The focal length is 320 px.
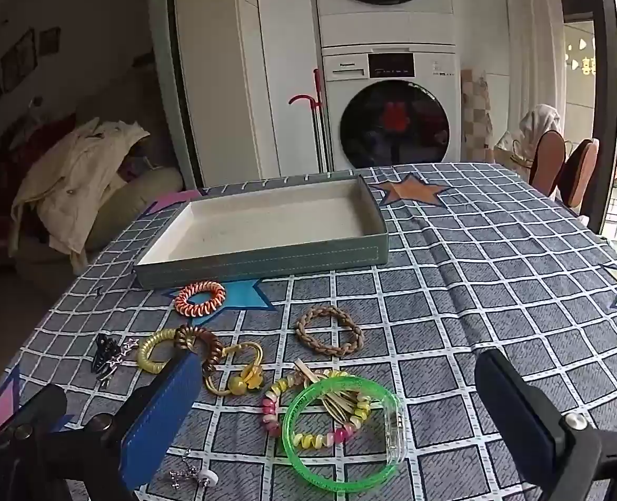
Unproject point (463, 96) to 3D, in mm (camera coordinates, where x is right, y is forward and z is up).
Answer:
(702, 1258, 727)

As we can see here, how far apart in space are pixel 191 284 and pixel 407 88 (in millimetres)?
1281

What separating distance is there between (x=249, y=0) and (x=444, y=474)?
1514mm

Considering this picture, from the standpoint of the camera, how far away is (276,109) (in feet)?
4.625

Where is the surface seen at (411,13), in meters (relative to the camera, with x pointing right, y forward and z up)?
(0.411, 1.055, 1.019)

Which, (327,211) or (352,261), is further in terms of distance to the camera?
(327,211)

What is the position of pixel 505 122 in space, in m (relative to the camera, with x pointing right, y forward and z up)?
(0.989, 1.339, 0.672)

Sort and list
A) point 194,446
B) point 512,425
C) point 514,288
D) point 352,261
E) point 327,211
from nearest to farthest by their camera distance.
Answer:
point 512,425, point 194,446, point 514,288, point 352,261, point 327,211

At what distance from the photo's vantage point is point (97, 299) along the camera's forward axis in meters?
0.364

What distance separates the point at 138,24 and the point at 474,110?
87.06 inches

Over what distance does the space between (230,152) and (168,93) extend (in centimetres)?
38.4

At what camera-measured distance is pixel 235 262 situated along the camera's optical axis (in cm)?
33.4

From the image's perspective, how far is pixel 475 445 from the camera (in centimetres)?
14.9

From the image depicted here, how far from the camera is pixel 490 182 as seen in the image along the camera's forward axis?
516 mm

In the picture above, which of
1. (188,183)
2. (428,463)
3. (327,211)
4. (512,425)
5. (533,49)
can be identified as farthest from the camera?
(188,183)

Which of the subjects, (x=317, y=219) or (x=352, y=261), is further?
(x=317, y=219)

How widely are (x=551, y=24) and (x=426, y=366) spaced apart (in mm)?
1336

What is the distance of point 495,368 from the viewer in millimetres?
78

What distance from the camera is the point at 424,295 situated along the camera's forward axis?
282 mm

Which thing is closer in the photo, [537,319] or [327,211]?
[537,319]

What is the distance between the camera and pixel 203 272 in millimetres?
340

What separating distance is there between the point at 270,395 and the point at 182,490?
0.304 ft

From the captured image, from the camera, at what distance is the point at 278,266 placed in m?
0.338
